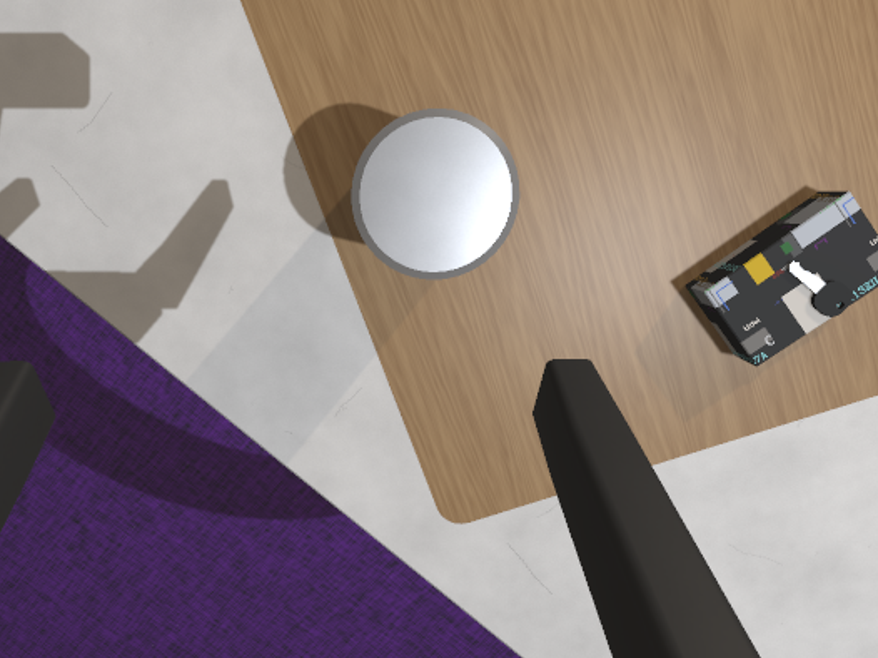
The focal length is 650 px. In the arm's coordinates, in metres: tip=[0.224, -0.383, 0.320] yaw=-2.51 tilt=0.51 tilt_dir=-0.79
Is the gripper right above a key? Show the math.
Key: pixel (823, 291)
Going straight down, the gripper lands at: (370, 250)
Gap right in the image ≈ 0.251 m
Gap up in the image ≈ -0.018 m
Image right, in the arm's axes = (cos(yaw), sin(yaw)) = (cos(-2.51), sin(-2.51)) = (-0.807, -0.590)
Image up, in the arm's axes = (-sin(yaw), cos(yaw)) = (0.590, -0.807)
Move = gap right × image right + gap up × image up = 0.251 × (-0.807, -0.590) + (-0.018) × (0.590, -0.807) = (-0.213, -0.134) m
New position = tip + move = (0.224, -0.383) + (-0.213, -0.134) = (0.011, -0.517) m
Length of the move = √((-0.213)² + (-0.134)²) = 0.252 m
Lined up (within 0.02 m)? 0.252 ≥ 0.02, so no
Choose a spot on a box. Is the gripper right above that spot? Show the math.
Box: pixel (766, 288)
Going straight down, the gripper lands at: (370, 250)
Gap right in the image ≈ 0.222 m
Gap up in the image ≈ -0.016 m
Image right, in the arm's axes = (cos(yaw), sin(yaw)) = (cos(-2.51), sin(-2.51)) = (-0.807, -0.590)
Image up, in the arm's axes = (-sin(yaw), cos(yaw)) = (0.590, -0.807)
Move = gap right × image right + gap up × image up = 0.222 × (-0.807, -0.590) + (-0.016) × (0.590, -0.807) = (-0.189, -0.118) m
New position = tip + move = (0.224, -0.383) + (-0.189, -0.118) = (0.035, -0.501) m
Length of the move = √((-0.189)² + (-0.118)²) = 0.223 m
Lined up (within 0.02 m)? 0.223 ≥ 0.02, so no
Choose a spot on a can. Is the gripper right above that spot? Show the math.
Can: pixel (434, 194)
Going straight down, the gripper lands at: (370, 250)
Gap right in the image ≈ 0.033 m
Gap up in the image ≈ 0.034 m
Image right, in the arm's axes = (cos(yaw), sin(yaw)) = (cos(-2.51), sin(-2.51)) = (-0.807, -0.590)
Image up, in the arm's axes = (-sin(yaw), cos(yaw)) = (0.590, -0.807)
Move = gap right × image right + gap up × image up = 0.033 × (-0.807, -0.590) + 0.034 × (0.590, -0.807) = (-0.007, -0.047) m
New position = tip + move = (0.224, -0.383) + (-0.007, -0.047) = (0.217, -0.430) m
Length of the move = √((-0.007)² + (-0.047)²) = 0.048 m
Lined up (within 0.02 m)? 0.048 ≥ 0.02, so no
